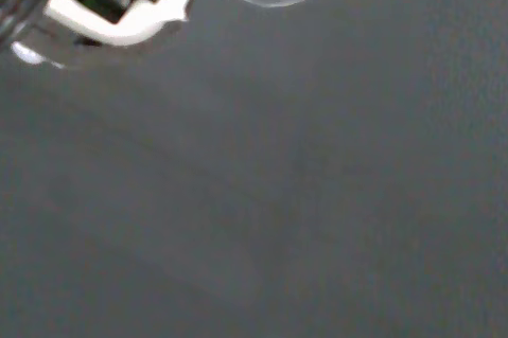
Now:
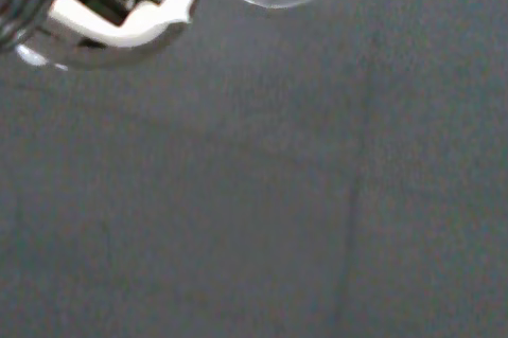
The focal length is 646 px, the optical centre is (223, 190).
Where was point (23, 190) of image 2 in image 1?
[76, 185]
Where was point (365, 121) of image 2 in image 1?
[305, 182]
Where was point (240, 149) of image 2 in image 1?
[222, 186]
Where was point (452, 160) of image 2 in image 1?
[354, 221]
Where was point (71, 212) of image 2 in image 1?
[106, 207]
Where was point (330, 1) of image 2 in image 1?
[296, 94]
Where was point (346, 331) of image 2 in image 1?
[270, 321]
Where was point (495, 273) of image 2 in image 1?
[367, 301]
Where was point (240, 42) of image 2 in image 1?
[233, 110]
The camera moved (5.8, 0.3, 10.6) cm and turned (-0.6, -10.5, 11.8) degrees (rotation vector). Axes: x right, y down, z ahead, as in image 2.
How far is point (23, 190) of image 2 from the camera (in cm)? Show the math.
Match in image 1: (76, 185)
Lens distortion: small
With the camera's turn undone = (76, 185) rotated by (0.6, 10.5, -11.8) degrees = (197, 196)
Shift in x = 197 - 23 = 174 px
Pixels from centre = 197 - 223 = -26 px
Depth = (focal length × move right - pixels from centre × move ahead) / shift = (646 × 5.8 - (-26) × 10.6) / 174 = (3746.8 - (-275.6)) / 174 = 4022.4 / 174 = 23.1 cm
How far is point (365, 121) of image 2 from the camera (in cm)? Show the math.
Match in image 1: (305, 182)
Lens distortion: small
With the camera's turn undone = (305, 182) rotated by (0.6, 10.5, -11.8) degrees = (424, 145)
Shift in x = 424 - 365 = 59 px
Pixels from centre = 424 - 223 = 201 px
Depth = (focal length × move right - pixels from centre × move ahead) / shift = (646 × 5.8 - 201 × 10.6) / 59 = (3746.8 - 2130.6) / 59 = 1616.2 / 59 = 27.4 cm
